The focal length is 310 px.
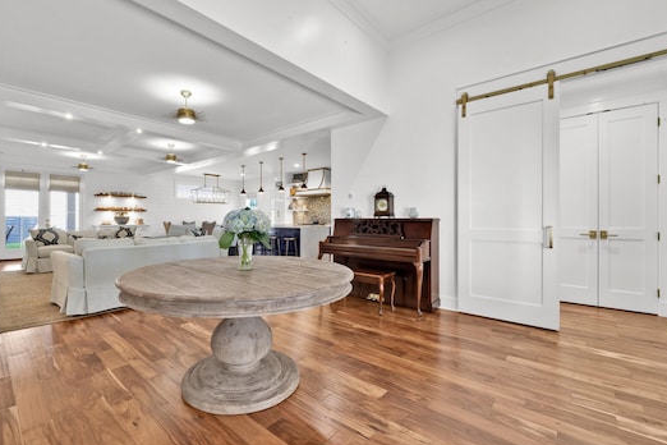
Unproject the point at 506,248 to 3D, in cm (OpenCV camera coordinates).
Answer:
(174, 27, 331)

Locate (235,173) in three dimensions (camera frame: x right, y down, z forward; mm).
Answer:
(-3350, -1660, 10064)

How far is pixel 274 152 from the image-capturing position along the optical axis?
700 centimetres

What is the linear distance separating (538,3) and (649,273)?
307 centimetres

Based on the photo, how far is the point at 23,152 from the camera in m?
6.61

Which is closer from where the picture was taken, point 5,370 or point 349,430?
point 349,430

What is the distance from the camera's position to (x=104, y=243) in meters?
3.41

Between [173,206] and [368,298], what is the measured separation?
351 inches

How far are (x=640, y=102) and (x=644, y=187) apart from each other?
916 mm

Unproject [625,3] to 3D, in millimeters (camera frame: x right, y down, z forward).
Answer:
(2446, -1858, 2826)

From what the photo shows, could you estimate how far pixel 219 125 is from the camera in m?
5.31

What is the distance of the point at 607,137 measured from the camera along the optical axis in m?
3.83

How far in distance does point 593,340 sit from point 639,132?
2.42 meters

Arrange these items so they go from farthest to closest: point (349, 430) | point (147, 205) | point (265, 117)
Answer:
point (147, 205) → point (265, 117) → point (349, 430)

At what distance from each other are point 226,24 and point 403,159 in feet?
8.39

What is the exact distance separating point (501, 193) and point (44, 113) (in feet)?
19.1

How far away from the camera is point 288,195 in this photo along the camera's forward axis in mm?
10139

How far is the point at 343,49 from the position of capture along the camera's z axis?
330 cm

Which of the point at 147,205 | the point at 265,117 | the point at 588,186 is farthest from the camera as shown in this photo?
the point at 147,205

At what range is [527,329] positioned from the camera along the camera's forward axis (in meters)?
3.11

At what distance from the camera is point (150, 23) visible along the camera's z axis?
249 centimetres

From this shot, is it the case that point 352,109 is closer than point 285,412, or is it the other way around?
point 285,412

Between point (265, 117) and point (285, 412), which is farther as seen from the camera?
point (265, 117)
